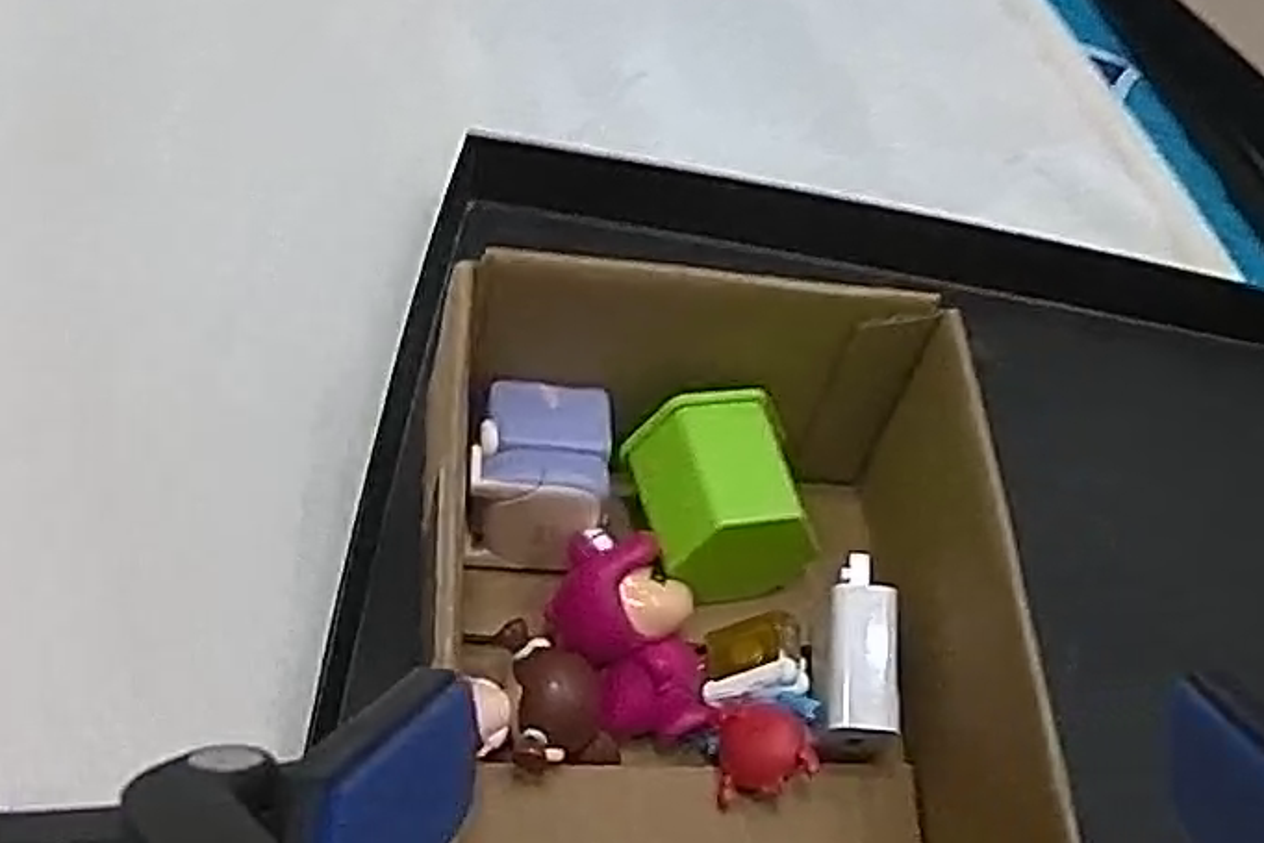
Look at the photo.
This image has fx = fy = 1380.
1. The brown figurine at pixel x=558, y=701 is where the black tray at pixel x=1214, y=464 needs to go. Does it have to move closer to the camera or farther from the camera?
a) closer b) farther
a
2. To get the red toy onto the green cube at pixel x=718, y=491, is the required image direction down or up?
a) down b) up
b
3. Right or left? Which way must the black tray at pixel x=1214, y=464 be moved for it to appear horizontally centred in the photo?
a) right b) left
b
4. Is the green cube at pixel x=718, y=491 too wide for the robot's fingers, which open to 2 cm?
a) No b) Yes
b
